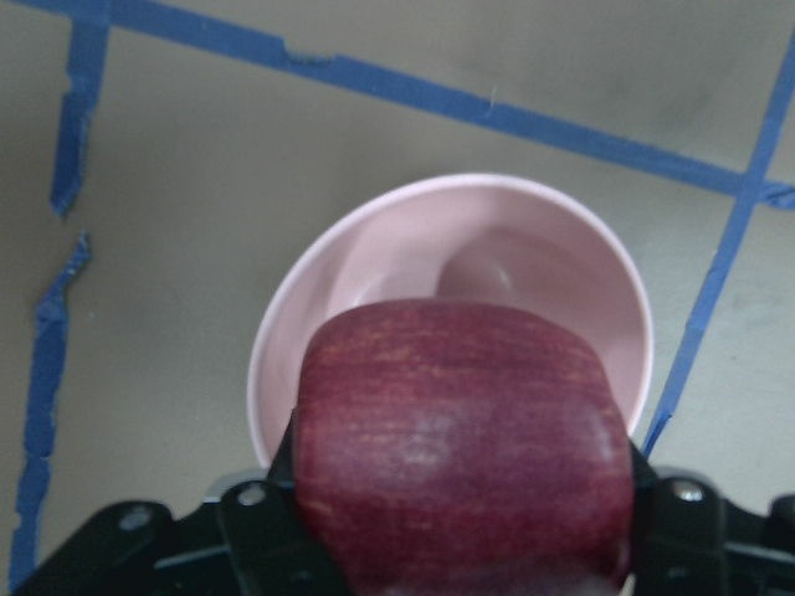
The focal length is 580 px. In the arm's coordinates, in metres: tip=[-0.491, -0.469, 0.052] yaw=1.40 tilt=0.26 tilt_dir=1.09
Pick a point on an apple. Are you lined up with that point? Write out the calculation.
Apple: pixel (462, 468)
Going straight down, the gripper lands at: (449, 436)
Gap right in the picture ≈ -0.012 m, after correcting for the viewing angle (in raw pixels, the point is right of the landing spot)
Gap up in the picture ≈ 0.021 m, after correcting for the viewing angle (in raw pixels, the point is below the landing spot)
Picture right, in the arm's axes = (cos(yaw), sin(yaw)) = (cos(1.40), sin(1.40)) = (0.170, 0.985)
Picture up, in the arm's axes = (-sin(yaw), cos(yaw)) = (-0.985, 0.170)
Move = gap right × picture right + gap up × picture up = -0.012 × (0.170, 0.985) + 0.021 × (-0.985, 0.170) = (-0.023, -0.008) m
New position = tip + move = (-0.491, -0.469) + (-0.023, -0.008) = (-0.514, -0.477) m
Distance to move = √((-0.023)² + (-0.008)²) = 0.024 m
Lined up (within 0.02 m)? 0.024 ≥ 0.02, so no
